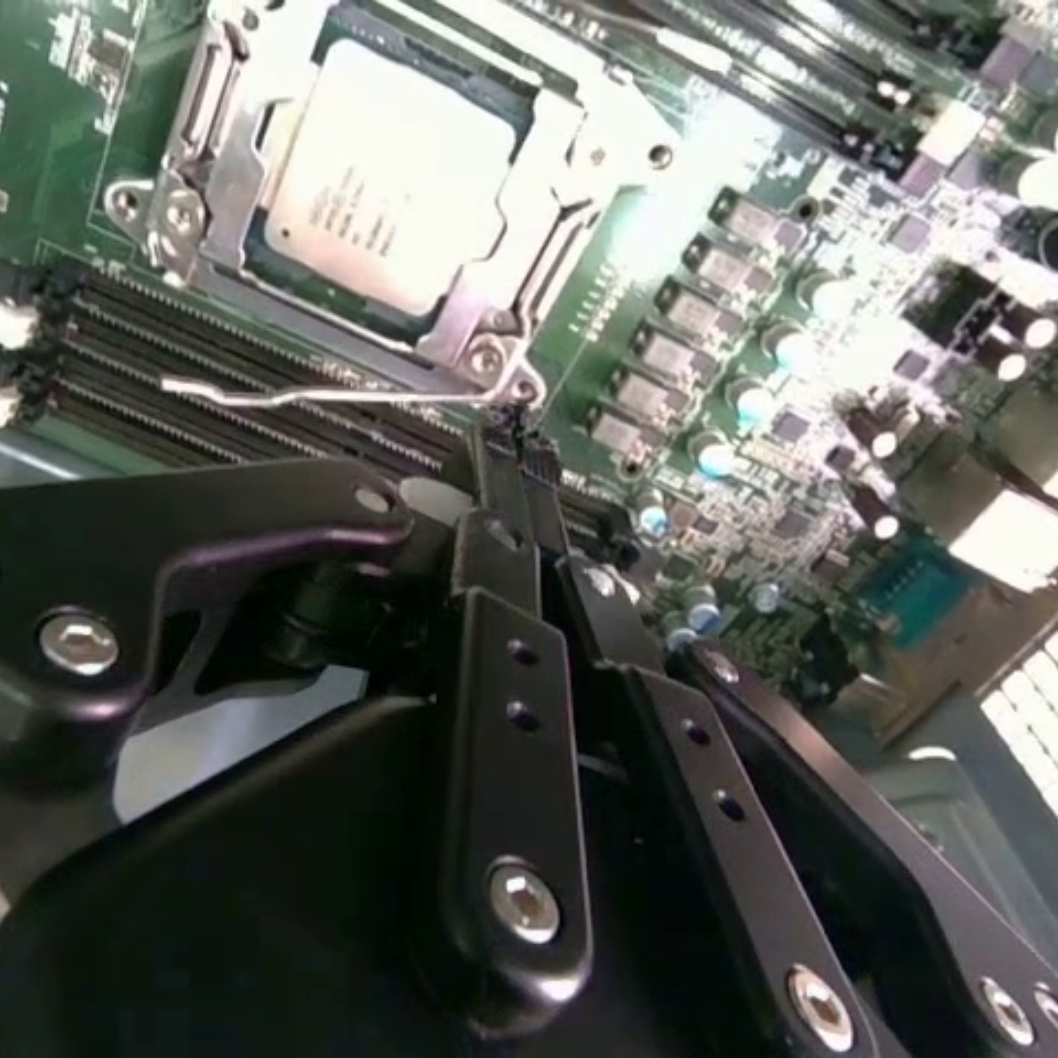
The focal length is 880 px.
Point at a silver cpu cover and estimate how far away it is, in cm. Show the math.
Position in the image: (395, 188)
Edges: (193, 64), (571, 268)
Size in the image = √((571 − 193)² + (268 − 64)²) = 430 px
True size ≈ 8.3 cm
Distance = focal length × true size ÷ size in the image = 880 × 8.3 ÷ 430 = 17.0 cm
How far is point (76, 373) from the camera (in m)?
0.198
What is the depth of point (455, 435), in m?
0.205
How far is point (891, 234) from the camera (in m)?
0.177
